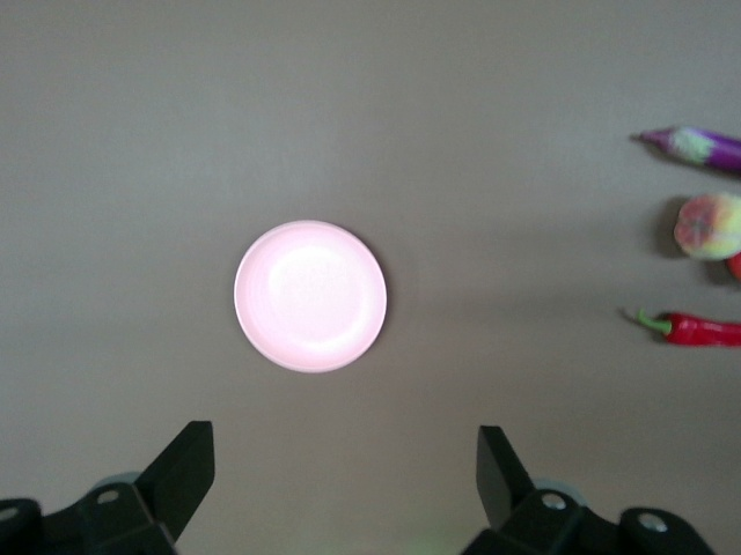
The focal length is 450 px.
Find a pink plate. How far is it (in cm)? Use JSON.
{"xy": [310, 296], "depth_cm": 59.9}
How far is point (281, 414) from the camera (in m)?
0.64
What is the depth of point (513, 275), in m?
0.59
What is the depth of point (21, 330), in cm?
63.0
